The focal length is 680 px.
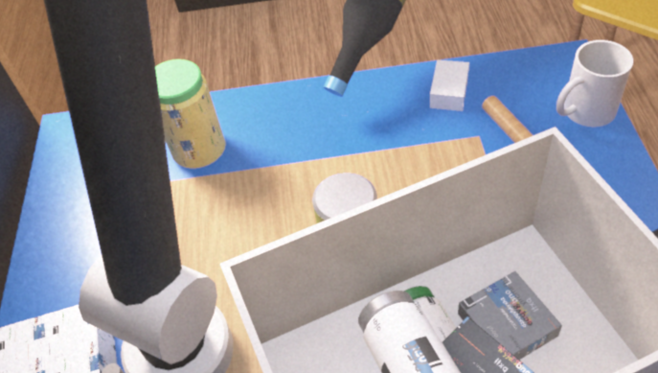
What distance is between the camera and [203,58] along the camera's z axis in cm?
252.0

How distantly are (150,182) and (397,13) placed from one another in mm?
507

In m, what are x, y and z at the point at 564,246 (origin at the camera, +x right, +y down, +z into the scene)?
(0.277, 0.071, 0.789)

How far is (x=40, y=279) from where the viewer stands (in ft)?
2.878

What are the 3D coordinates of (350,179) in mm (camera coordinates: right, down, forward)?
(24, -8, 785)

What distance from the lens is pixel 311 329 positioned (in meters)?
0.789

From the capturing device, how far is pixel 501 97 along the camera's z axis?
3.282 feet

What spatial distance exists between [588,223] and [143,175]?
459 mm

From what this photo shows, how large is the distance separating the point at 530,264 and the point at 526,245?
0.026m

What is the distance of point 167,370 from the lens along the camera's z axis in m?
0.740

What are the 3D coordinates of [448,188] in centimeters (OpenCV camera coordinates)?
(12.6, 0.2, 71.2)

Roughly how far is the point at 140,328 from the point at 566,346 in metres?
0.453

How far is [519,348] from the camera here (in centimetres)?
71.8

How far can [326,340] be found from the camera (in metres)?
0.778

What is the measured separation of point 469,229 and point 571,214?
116 mm

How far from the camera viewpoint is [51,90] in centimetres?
222.0

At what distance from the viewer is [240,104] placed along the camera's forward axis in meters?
1.043
